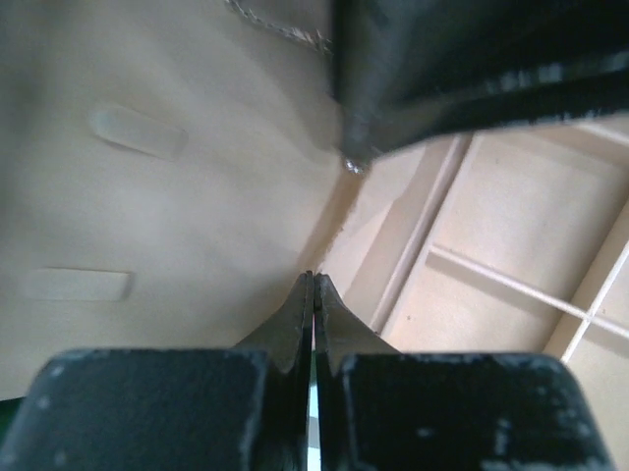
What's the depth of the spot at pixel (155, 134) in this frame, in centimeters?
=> 9.4 centimeters
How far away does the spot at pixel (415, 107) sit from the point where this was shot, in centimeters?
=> 8.2 centimeters
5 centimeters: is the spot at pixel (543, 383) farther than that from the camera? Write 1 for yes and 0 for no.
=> 0
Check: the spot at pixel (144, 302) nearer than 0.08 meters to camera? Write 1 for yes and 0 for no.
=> 0
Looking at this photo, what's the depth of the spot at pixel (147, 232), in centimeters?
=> 10.0 centimeters
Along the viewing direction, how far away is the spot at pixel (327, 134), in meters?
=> 0.132 meters
